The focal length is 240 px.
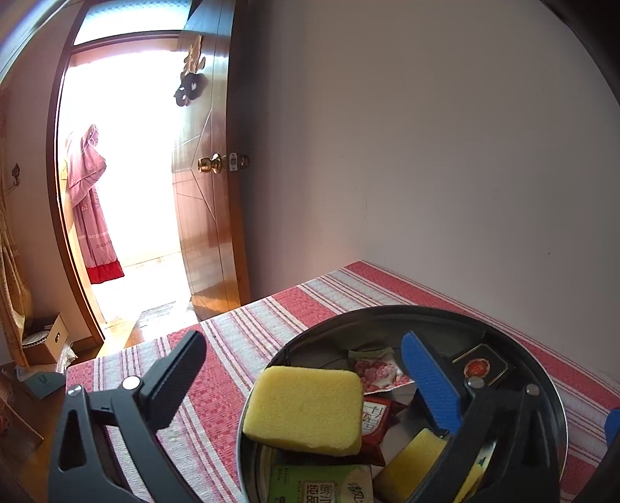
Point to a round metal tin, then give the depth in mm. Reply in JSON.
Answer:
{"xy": [388, 310], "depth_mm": 223}

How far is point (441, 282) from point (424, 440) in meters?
0.307

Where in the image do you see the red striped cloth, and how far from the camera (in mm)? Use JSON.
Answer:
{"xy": [233, 348], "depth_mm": 254}

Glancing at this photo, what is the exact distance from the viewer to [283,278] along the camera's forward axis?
77.3 centimetres

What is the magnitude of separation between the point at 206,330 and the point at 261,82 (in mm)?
715

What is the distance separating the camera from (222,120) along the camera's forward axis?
560 mm

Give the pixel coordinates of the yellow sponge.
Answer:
(306, 410)

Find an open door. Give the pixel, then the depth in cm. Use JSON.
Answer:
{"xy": [205, 194], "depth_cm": 77.5}

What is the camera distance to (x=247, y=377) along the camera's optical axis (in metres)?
0.218

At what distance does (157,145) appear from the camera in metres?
1.729

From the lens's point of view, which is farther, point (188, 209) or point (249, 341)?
point (188, 209)

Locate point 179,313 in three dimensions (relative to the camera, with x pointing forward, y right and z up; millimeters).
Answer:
(1641, -966, -388)

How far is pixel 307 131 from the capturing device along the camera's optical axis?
0.507 metres

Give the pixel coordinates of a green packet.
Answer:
(322, 488)

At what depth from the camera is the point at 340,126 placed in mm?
434

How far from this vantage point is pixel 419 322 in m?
0.217

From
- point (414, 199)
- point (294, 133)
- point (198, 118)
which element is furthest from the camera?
point (198, 118)

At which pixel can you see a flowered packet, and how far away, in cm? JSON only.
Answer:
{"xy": [378, 373], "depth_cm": 18.5}

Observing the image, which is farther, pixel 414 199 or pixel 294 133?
pixel 294 133

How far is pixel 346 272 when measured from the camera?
44.3cm

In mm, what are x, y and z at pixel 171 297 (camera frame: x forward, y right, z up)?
(1790, -1132, -284)

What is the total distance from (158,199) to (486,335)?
251.9cm

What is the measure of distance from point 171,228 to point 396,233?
2359 millimetres
